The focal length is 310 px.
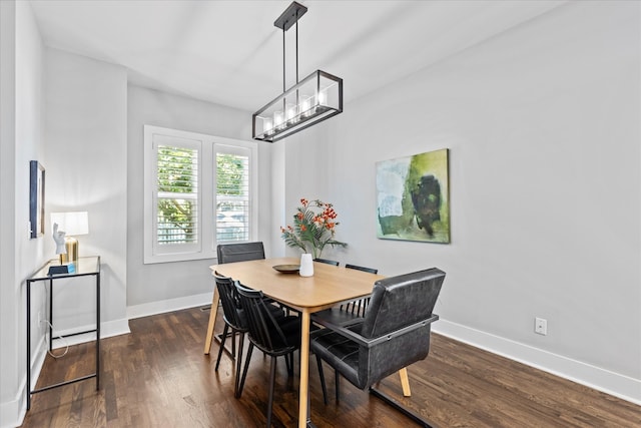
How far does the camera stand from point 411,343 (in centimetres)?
175

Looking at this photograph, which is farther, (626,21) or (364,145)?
(364,145)

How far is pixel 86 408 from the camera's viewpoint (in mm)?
2049

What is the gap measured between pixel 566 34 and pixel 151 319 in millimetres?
5084

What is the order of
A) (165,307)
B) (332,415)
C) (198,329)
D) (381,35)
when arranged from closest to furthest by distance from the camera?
(332,415)
(381,35)
(198,329)
(165,307)

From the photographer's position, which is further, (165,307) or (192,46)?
(165,307)

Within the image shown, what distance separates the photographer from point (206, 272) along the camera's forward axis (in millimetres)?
4512

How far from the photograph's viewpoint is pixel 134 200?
394 cm

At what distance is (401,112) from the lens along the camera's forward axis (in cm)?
368

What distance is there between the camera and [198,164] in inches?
173

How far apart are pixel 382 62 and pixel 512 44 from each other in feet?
3.91

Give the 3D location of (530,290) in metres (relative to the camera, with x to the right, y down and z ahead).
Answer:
(1.81, 0.66, 2.64)

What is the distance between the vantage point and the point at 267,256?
5273 mm

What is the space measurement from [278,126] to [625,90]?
2594mm

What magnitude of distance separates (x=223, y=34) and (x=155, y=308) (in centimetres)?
338

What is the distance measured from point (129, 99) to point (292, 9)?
268 centimetres

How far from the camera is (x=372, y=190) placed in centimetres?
403

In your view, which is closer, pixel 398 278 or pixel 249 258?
pixel 398 278

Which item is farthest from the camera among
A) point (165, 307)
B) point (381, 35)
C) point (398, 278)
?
point (165, 307)

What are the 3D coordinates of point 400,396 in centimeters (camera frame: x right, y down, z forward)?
(56, 129, 217)

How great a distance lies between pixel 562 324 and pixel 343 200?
2.76 m

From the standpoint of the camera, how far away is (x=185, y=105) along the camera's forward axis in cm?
435

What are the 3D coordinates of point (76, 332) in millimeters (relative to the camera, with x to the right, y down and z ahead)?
(-2480, 1202, 3115)
